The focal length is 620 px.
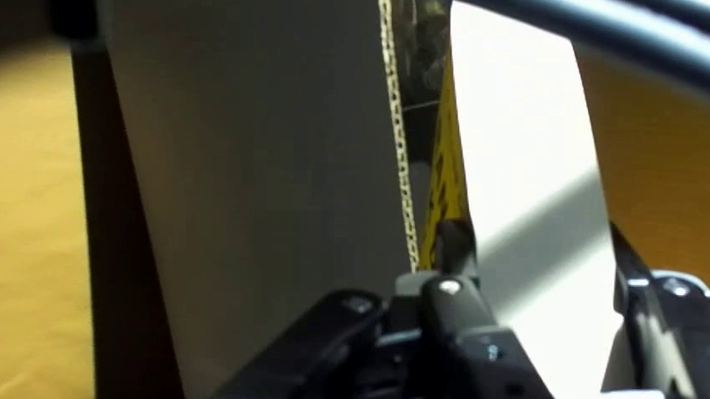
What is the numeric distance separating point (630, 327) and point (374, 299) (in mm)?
60

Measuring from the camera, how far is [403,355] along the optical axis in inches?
4.64

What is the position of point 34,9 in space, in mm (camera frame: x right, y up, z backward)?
(-183, 109, -377)

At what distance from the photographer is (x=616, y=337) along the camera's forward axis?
0.13 metres

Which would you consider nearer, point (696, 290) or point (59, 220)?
point (696, 290)

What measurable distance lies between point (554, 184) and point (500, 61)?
3.3cm

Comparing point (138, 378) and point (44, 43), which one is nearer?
point (44, 43)

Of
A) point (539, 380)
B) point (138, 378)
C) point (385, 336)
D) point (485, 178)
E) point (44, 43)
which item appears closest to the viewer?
point (539, 380)

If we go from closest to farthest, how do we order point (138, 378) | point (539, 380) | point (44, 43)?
point (539, 380) < point (44, 43) < point (138, 378)

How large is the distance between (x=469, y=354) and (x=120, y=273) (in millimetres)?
366

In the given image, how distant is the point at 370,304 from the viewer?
0.396ft

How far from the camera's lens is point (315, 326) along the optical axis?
4.51 inches

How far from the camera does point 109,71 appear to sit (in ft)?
1.31

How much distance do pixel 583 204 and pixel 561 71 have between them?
0.03 meters

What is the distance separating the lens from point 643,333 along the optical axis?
0.13 meters

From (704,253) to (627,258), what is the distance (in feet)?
1.13

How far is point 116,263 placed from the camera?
41.8 centimetres

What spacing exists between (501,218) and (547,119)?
0.089ft

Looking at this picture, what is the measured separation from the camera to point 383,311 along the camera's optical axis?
123 millimetres

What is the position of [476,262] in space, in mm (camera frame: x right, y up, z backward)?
(28, -14, -139)

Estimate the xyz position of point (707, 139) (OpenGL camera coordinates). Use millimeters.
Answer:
(241, 41, -401)

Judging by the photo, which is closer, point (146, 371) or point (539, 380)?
point (539, 380)

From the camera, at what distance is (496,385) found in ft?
0.29
